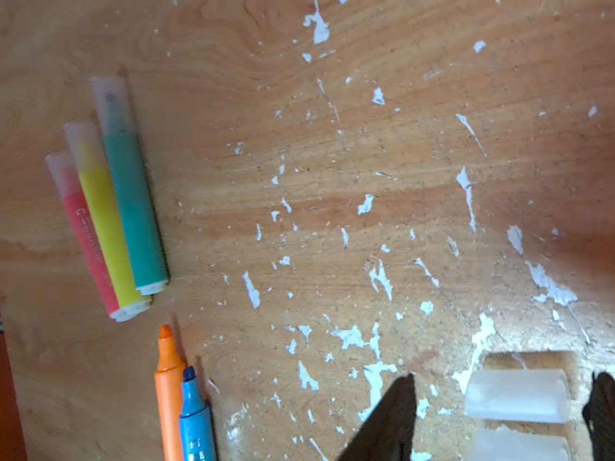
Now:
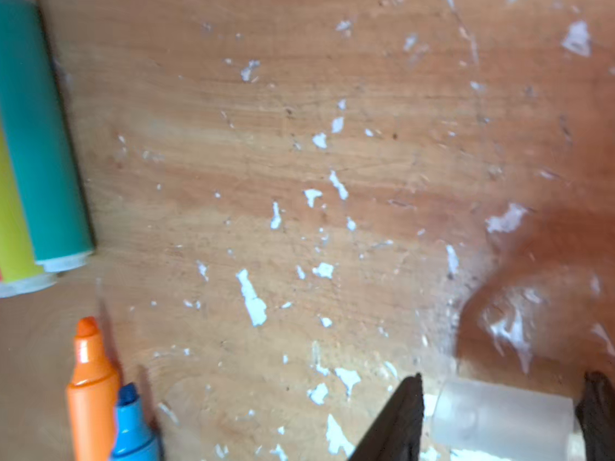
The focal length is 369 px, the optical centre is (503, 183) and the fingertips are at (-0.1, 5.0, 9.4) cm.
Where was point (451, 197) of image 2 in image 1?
[339, 198]
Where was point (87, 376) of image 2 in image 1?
[166, 365]
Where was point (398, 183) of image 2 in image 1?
[313, 196]
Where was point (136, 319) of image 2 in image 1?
[193, 322]
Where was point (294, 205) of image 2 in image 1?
[267, 223]
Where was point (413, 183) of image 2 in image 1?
[320, 194]
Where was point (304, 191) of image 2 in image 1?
[271, 213]
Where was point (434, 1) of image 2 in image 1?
[315, 91]
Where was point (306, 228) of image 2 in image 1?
[274, 235]
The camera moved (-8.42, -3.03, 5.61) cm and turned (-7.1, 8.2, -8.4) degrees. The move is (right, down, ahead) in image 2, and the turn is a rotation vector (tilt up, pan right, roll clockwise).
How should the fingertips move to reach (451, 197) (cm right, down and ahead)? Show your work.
Match in image 1: (339, 198)
Lens distortion: small
Without the rotation = (339, 198) rotated by (7.1, -8.2, 8.4) degrees = (273, 121)
Shift in x = 273 - 451 = -178 px
Pixels from centre = 273 - 503 = -230 px
Depth = (focal length * move right - pixels from centre * move ahead) / shift = (369 * (-8.42) - (-230) * 5.61) / (-178) = (-3106.98 - (-1290.3)) / (-178) = -1816.68 / (-178) = 10.2 cm
Right of the camera = (x - centre x) * depth / focal length = (451 - 503) * 10.2 / 369 = -1.4 cm
Down from the camera = (y - centre y) * depth / focal length = (197 - 183) * 10.2 / 369 = 0.4 cm
Offset = (right, down, depth) - fingertips = (-1.4, 0.4, 10.2) - (-0.1, 5.0, 9.4) = (-1.3, -4.6, 0.8) cm
Is that point where the fingertips would close? no
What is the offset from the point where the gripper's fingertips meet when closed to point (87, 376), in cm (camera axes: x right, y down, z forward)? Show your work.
Match in image 1: (166, 365)
Lens distortion: small
Without the rotation = (166, 365) rotated by (7.1, -8.2, 8.4) degrees = (51, 276)
Shift in y = 276 - 376 = -100 px
Pixels from centre = 276 - 183 = 93 px
Depth = (focal length * move down - pixels from centre * move ahead) / shift = (369 * (-3.03) - 93 * 5.61) / (-100) = (-1118.07 - 521.73) / (-100) = -1639.8 / (-100) = 16.4 cm
Right of the camera ≈ -18.5 cm
Down from the camera ≈ 8.1 cm
Offset = (right, down, depth) - fingertips = (-18.5, 8.1, 16.4) - (-0.1, 5.0, 9.4) = (-18.4, 3.1, 7.0) cm
Is that point where the fingertips would close? no
